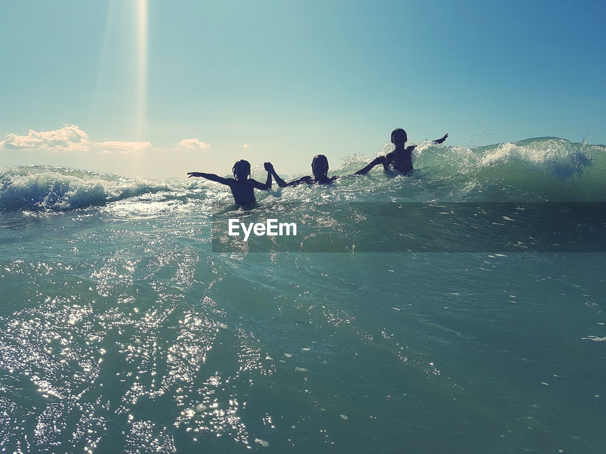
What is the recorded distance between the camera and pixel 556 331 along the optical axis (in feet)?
10.7

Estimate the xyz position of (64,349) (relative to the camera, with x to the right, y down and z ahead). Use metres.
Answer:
(-2.02, 1.04, 2.71)

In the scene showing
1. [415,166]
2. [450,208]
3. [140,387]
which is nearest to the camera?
[140,387]

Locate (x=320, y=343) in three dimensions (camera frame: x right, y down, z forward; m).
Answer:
(0.16, 1.08, 2.96)

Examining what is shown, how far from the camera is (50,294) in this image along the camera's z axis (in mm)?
3631

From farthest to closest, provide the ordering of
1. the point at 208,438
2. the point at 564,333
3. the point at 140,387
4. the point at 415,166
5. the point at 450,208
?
the point at 415,166 → the point at 450,208 → the point at 564,333 → the point at 140,387 → the point at 208,438

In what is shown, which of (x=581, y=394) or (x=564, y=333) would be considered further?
(x=564, y=333)

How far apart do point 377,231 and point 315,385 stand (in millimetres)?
4897

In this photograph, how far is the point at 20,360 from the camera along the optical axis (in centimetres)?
254

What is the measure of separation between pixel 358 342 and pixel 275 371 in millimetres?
861

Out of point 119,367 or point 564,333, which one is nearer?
point 119,367

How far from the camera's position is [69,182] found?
13797mm

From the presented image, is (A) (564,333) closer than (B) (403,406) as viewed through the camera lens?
No

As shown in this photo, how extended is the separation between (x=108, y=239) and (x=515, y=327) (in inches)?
279

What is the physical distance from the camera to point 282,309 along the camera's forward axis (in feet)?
11.9

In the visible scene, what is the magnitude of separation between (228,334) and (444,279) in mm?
3142

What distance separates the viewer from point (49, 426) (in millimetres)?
1945

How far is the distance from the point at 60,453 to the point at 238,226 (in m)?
6.37

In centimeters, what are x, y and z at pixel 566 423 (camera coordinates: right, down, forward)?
(174, 129, 211)

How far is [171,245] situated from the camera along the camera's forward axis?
6.04 m

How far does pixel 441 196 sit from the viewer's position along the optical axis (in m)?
9.62

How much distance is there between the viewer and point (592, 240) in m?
6.45

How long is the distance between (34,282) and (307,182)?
9.24 metres
